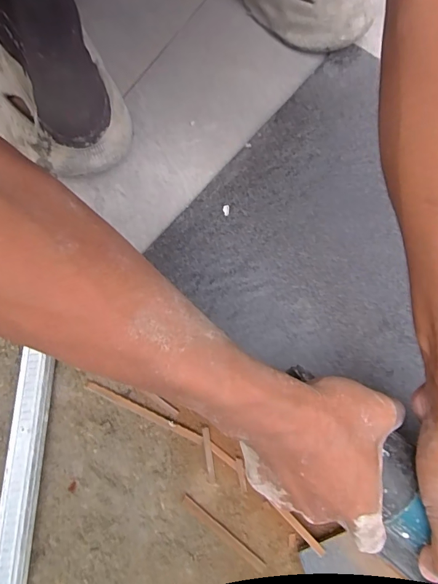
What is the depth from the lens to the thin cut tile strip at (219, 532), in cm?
37.9
